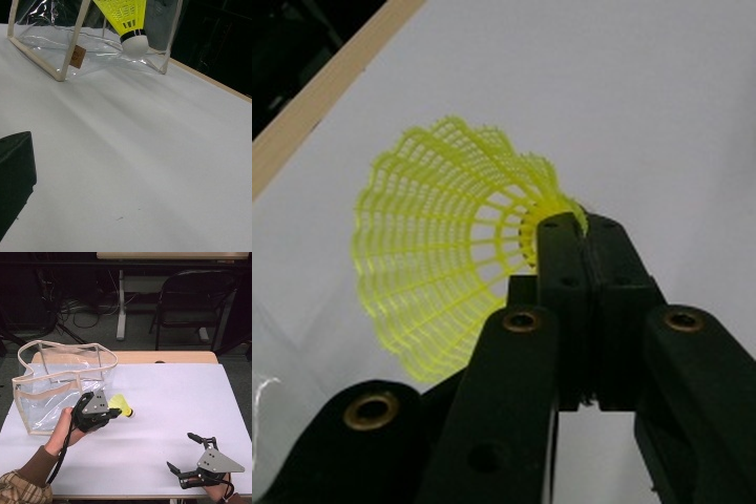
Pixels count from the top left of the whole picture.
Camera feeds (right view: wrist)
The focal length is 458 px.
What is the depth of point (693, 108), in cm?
32.3
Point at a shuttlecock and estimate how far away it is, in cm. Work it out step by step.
Pixel: (437, 261)
Edge pixels: (371, 318), (516, 152)
Size in pixels = √((516 − 371)² + (318 − 152)²) = 220 px
True size ≈ 7.4 cm
Depth = focal length × true size / size in pixels = 458 × 7.4 / 220 = 15.4 cm
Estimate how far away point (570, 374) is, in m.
0.085
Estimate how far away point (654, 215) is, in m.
0.280
